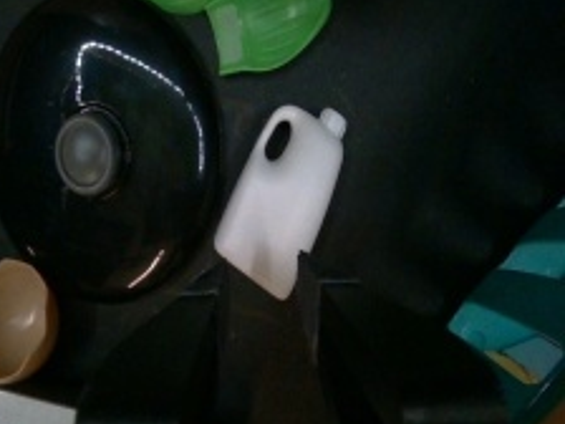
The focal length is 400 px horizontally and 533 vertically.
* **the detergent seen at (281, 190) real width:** 4.0 cm
